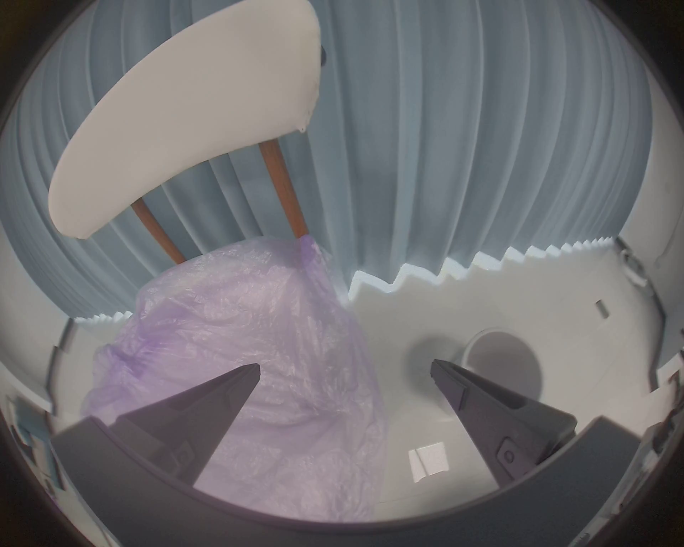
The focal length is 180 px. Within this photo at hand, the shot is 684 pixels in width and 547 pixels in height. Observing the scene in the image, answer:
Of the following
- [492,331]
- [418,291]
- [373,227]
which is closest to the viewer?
[492,331]

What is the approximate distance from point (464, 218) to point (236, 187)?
0.722 metres

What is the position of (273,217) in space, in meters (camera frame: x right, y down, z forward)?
(-0.180, -0.150, 0.458)

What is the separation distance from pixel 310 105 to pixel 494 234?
84.6 centimetres

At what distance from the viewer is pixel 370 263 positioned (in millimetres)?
708

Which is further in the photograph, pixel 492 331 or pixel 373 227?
pixel 373 227

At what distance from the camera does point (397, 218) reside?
19.58 inches

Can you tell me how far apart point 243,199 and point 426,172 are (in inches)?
19.12

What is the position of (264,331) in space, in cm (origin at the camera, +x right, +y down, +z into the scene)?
(-6.8, 5.1, 15.2)

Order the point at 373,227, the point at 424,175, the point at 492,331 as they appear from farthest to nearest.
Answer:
the point at 373,227 → the point at 424,175 → the point at 492,331

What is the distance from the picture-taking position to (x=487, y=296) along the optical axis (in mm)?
638

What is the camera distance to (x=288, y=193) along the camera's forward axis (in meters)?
0.270

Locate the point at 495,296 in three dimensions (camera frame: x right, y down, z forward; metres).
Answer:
(0.635, 0.094, 0.625)

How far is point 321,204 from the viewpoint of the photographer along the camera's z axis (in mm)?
430

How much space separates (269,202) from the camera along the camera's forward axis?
0.416m

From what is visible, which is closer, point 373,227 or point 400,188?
point 400,188

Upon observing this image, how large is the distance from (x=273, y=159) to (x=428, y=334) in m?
0.662

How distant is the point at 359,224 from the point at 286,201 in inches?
13.60

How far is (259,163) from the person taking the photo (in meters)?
0.335

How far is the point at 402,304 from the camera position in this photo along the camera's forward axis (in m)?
0.689

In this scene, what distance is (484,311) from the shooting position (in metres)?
0.606

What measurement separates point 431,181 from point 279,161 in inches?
17.09

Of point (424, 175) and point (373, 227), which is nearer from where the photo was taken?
point (424, 175)
